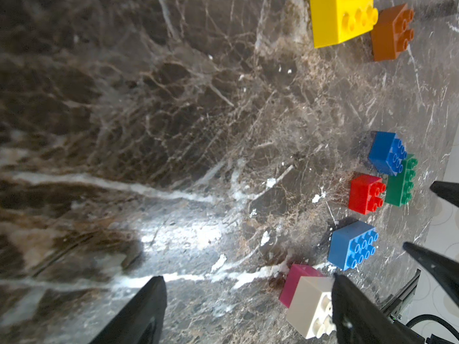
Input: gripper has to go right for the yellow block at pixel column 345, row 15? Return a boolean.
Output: true
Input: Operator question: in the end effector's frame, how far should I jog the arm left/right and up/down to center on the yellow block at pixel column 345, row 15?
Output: right: 2.4 inches; up: 4.1 inches
